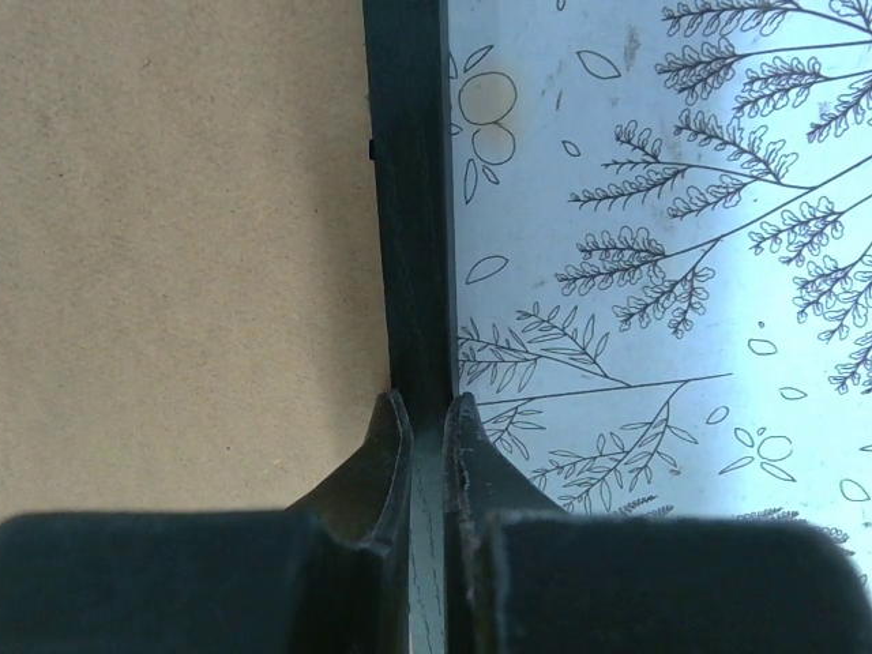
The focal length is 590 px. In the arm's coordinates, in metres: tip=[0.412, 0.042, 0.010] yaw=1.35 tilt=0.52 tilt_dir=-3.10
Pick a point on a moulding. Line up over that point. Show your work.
Moulding: at (408, 205)
Where the gripper would land: (433, 391)
Offset right in the picture ≈ -0.004 m
Offset up in the picture ≈ 0.050 m
Picture right, in the arm's axes = (cos(yaw), sin(yaw)) = (cos(1.35), sin(1.35)) = (0.219, 0.976)
Picture up, in the arm's axes = (-sin(yaw), cos(yaw)) = (-0.976, 0.219)
Move = offset right × picture right + offset up × picture up = -0.004 × (0.219, 0.976) + 0.050 × (-0.976, 0.219) = (-0.050, 0.007) m
Target = tip + move = (0.412, 0.042) + (-0.050, 0.007) = (0.362, 0.049) m
Distance to move = √((-0.050)² + 0.007²) = 0.050 m
Lined up before moving (within 0.02 m)? 0.050 ≥ 0.02, so no
